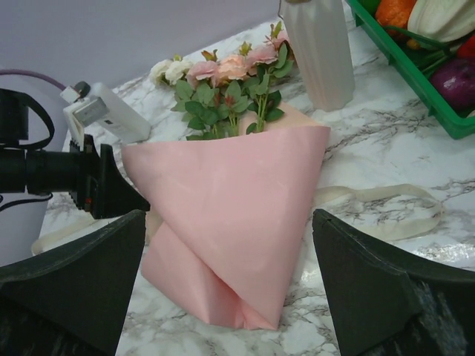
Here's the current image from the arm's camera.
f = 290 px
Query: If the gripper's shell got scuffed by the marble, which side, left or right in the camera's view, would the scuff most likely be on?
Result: right
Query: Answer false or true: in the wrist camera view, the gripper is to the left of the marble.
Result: true
